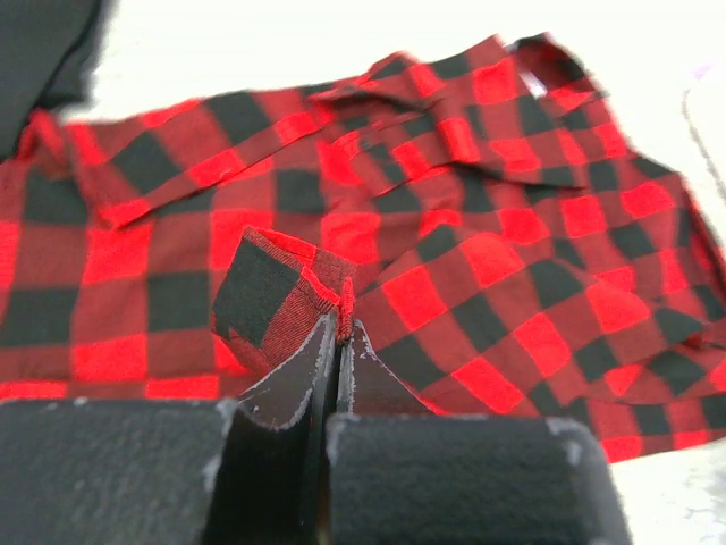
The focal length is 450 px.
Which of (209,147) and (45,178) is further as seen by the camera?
(209,147)

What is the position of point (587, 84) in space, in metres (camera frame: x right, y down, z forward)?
(0.241, -0.204, 0.470)

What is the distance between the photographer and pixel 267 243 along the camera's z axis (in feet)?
0.576

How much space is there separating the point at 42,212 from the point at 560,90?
1.581 ft

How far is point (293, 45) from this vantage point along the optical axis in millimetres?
401

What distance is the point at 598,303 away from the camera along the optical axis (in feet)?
1.150

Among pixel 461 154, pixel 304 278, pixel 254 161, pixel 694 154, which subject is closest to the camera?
pixel 304 278

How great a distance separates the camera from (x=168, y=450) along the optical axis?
3.2 cm

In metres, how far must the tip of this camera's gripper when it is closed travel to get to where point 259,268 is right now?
0.048

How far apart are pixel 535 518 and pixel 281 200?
0.302 m

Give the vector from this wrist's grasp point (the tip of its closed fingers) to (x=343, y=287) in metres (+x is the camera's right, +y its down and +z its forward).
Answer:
(-0.001, -0.013, 0.013)

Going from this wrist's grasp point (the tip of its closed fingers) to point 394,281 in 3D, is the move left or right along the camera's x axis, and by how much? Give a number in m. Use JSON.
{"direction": "right", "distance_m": 0.031}

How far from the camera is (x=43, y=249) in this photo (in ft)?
0.894

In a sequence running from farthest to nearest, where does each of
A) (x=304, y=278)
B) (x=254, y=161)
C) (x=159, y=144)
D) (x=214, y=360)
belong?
(x=254, y=161) > (x=159, y=144) > (x=214, y=360) > (x=304, y=278)

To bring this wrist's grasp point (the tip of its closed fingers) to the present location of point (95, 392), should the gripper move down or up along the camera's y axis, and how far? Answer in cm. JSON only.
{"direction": "down", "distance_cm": 4.8}

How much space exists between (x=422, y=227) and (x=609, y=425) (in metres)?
0.208

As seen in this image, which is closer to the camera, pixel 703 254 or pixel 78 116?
pixel 78 116

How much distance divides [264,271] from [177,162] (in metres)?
0.182

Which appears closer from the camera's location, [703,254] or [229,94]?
[229,94]

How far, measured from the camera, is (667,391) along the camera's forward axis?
35.8 cm

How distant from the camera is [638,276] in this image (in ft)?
1.304

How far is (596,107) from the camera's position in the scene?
46.8cm

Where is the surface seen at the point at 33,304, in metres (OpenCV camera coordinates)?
(-0.195, 0.017, 0.261)

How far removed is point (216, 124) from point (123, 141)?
0.064m

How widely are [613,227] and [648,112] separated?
0.208 m

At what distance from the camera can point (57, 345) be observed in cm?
25.6

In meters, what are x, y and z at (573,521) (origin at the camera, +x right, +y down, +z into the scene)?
(0.014, 0.016, 0.029)
